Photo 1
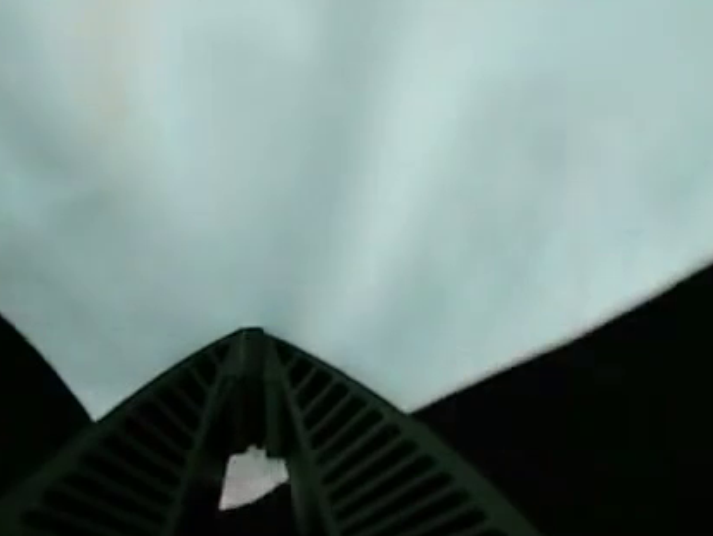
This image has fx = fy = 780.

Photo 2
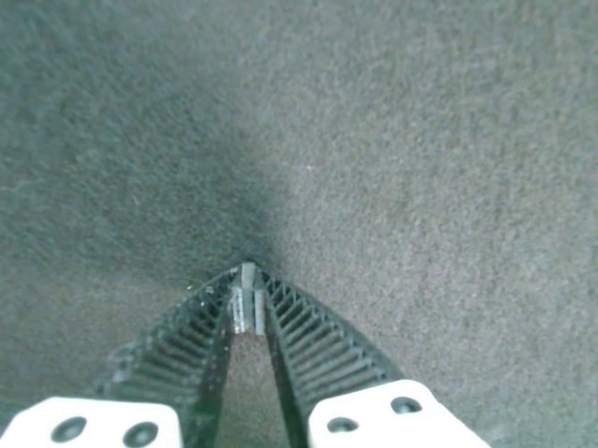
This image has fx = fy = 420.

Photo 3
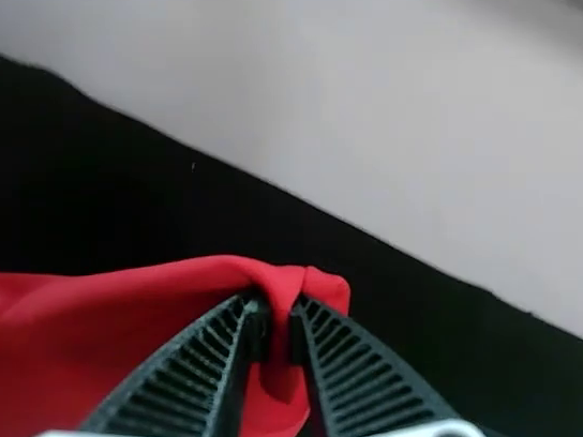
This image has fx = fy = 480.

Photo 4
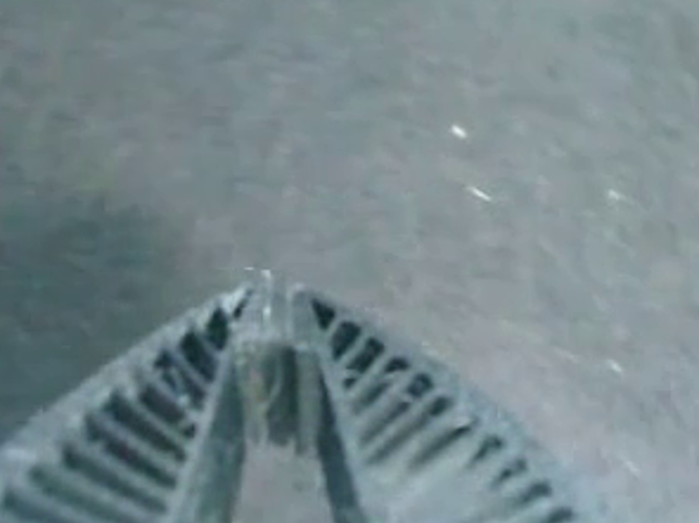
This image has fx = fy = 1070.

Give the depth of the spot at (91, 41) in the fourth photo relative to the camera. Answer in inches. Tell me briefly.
Around 5.9 inches.
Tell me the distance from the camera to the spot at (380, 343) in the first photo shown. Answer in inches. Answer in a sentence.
Its depth is about 5.4 inches.
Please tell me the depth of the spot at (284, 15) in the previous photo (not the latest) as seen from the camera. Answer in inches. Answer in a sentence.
I'd estimate 14.4 inches.
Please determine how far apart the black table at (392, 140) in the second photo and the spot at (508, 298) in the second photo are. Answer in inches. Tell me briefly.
About 2.9 inches apart.
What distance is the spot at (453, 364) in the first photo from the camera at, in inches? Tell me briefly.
Roughly 5.6 inches from the viewpoint.
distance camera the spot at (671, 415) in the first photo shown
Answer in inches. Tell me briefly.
Somewhere near 6.0 inches.
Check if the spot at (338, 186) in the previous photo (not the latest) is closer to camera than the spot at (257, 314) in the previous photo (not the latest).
no
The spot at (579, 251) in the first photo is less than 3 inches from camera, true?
no
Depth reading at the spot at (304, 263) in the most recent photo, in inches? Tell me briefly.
Depth: 6.0 inches.
